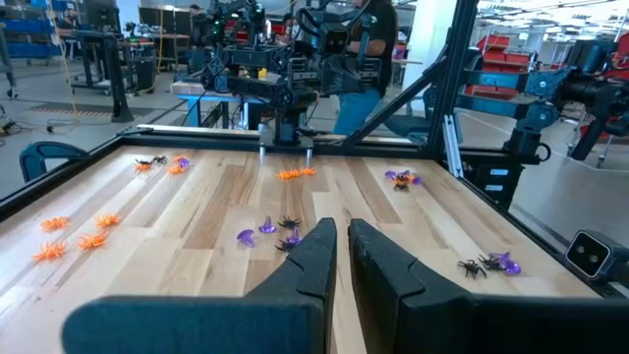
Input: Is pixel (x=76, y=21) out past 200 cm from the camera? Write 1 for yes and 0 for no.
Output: 1
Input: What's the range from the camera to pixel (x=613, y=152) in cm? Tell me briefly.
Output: That's 409.6 cm.
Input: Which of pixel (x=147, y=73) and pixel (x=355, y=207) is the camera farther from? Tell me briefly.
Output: My answer is pixel (x=147, y=73).
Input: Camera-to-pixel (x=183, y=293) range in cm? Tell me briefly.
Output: It's about 31.7 cm away.
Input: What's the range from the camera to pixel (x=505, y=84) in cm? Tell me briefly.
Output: Looks like 79.1 cm.
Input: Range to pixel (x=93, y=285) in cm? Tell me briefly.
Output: The depth is 31.8 cm.
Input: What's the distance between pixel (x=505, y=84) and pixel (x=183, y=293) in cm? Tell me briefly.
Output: approx 84.8 cm
